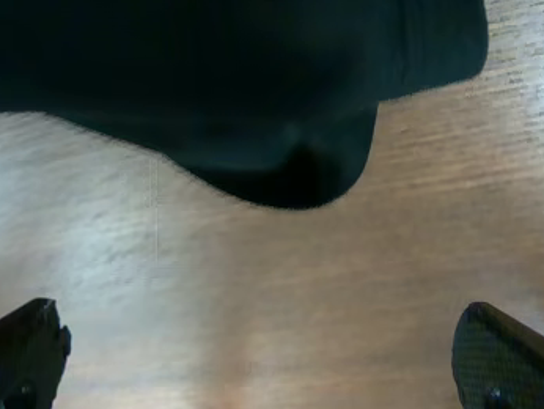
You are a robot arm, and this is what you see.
| fingertip-to-black garment located at (197, 2) lateral offset | left by 15 millimeters |
| range to the black garment located at (197, 2) | 125 millimeters |
